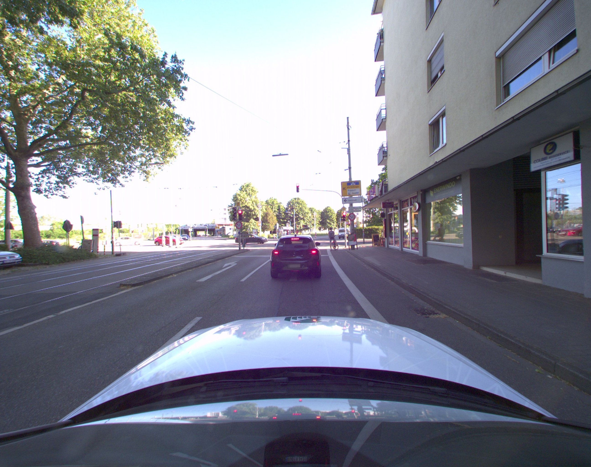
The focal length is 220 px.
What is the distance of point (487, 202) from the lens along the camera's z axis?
6.99 metres

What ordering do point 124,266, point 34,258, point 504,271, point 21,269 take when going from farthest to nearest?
1. point 34,258
2. point 21,269
3. point 124,266
4. point 504,271

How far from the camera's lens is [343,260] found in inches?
447

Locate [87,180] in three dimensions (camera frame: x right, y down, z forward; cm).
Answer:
(-2190, -530, 2282)

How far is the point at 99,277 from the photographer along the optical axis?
8.18 m

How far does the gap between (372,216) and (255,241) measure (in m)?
22.8

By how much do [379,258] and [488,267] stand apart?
4.37 meters

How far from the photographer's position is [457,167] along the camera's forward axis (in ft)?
22.3

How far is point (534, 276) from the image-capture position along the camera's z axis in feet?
17.1

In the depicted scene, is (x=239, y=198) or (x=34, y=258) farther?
(x=239, y=198)

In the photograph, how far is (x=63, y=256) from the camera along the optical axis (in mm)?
14128

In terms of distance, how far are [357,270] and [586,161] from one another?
19.9ft

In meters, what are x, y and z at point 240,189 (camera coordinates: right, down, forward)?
(-16.37, -11.65, 61.43)

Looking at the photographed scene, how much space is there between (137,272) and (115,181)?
1815cm

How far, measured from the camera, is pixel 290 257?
7199mm

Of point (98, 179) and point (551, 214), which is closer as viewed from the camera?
point (551, 214)

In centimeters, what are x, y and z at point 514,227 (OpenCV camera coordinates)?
(689, -14, 710)

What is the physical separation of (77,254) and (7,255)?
352 centimetres

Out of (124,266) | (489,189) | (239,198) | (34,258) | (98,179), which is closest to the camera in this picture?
(489,189)

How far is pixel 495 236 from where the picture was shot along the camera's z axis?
22.9 ft

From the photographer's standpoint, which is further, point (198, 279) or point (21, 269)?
point (21, 269)

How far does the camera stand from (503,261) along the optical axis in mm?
6945

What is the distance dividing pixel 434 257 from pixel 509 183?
3925mm
